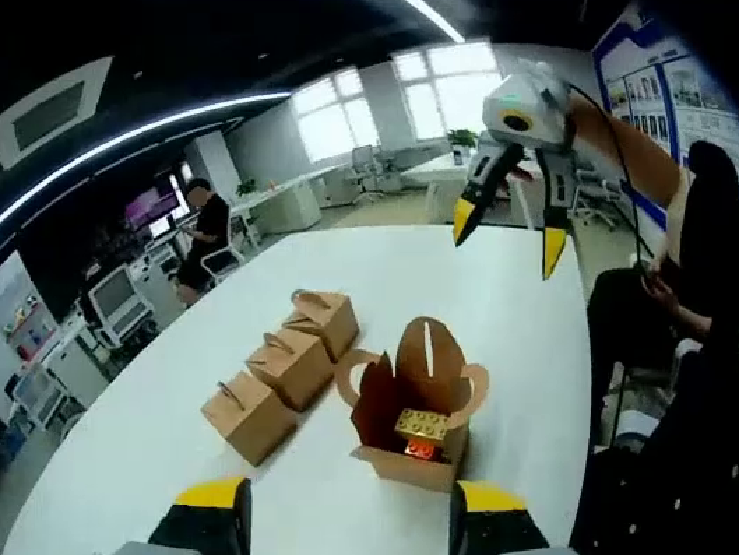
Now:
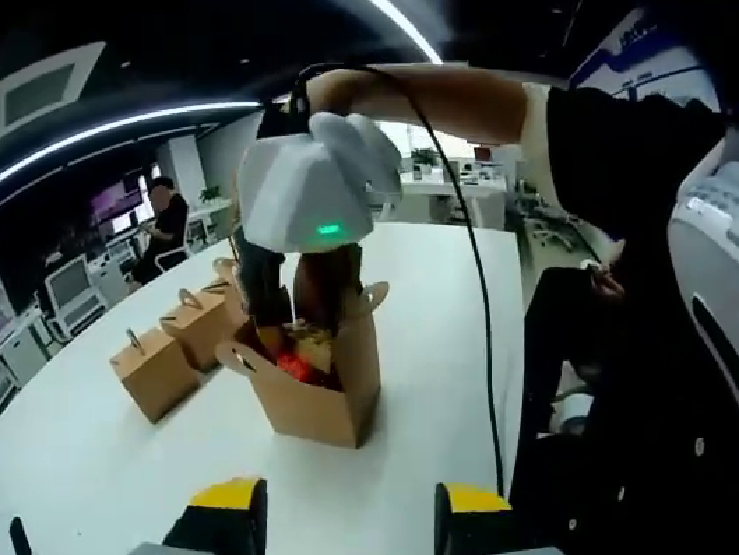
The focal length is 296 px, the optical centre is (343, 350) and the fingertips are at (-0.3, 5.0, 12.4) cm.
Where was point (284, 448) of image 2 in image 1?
[384, 491]
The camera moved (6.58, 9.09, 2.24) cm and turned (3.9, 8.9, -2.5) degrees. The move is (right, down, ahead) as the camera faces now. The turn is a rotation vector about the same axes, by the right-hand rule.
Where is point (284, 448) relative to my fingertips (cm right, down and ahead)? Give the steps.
Match in image 1: (384, 491)
Lens distortion: too large to triangulate
Depth by eye ≈ 29.4 cm
Right of the camera ≈ -6.2 cm
Down from the camera ≈ 10.2 cm
Offset = (right, down, depth) - fingertips = (-6.2, 10.2, 29.4) - (-0.3, 5.0, 12.4) = (-5.9, 5.2, 17.0) cm
Would the fingertips close on that exact spot? no
